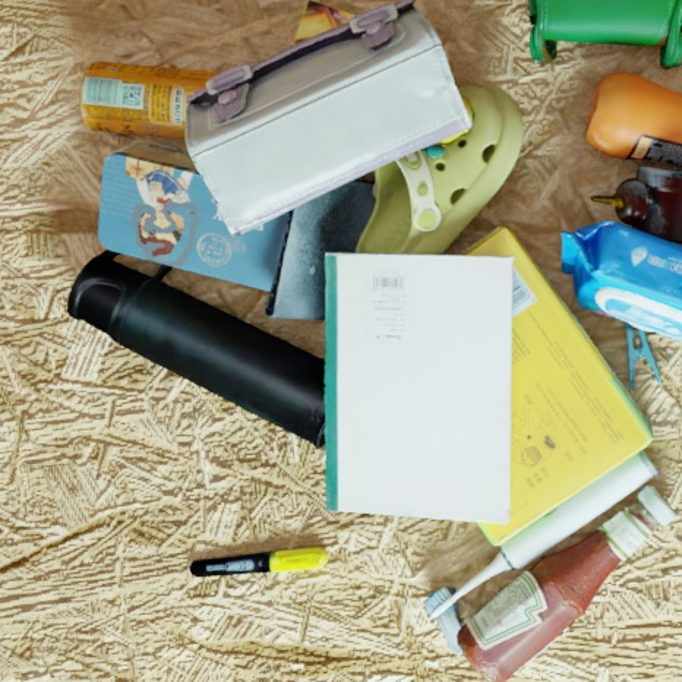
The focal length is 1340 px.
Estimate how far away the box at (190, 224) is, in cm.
110.7
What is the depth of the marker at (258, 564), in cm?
115.8
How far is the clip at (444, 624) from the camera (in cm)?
113.5
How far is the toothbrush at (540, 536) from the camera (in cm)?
110.2
